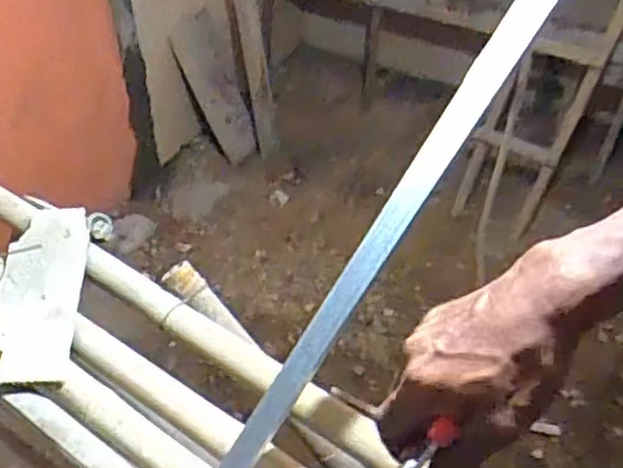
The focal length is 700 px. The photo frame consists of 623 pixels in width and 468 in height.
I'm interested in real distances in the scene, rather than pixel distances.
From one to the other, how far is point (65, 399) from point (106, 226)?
35.0cm

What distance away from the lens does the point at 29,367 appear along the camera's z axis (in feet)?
3.127

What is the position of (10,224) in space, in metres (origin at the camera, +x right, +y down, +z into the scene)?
(-0.550, -0.019, 1.225)

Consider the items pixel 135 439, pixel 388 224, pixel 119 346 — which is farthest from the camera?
pixel 119 346

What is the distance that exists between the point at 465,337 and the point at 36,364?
75.0 centimetres

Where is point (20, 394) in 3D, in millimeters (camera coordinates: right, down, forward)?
(-411, 228, 939)

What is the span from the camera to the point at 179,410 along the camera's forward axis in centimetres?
94.9

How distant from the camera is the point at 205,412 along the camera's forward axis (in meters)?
0.943

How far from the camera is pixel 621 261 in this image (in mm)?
378

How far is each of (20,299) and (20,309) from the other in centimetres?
2.3

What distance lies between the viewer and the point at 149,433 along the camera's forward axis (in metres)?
0.907

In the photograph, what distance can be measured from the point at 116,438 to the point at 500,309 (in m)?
0.669

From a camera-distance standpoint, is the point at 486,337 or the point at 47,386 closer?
the point at 486,337

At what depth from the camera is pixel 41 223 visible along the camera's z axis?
46.16 inches

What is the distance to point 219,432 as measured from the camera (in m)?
0.920

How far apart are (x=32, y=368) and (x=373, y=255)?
1.703 feet

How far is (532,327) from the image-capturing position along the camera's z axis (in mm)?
377

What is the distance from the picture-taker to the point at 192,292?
107.4 centimetres

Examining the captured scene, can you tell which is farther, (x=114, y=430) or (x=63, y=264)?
(x=63, y=264)

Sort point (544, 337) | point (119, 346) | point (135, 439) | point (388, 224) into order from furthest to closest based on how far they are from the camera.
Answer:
1. point (119, 346)
2. point (135, 439)
3. point (388, 224)
4. point (544, 337)

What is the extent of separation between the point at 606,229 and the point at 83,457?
2.415 ft

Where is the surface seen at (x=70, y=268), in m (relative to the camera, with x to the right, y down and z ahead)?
(-0.393, 0.055, 1.100)
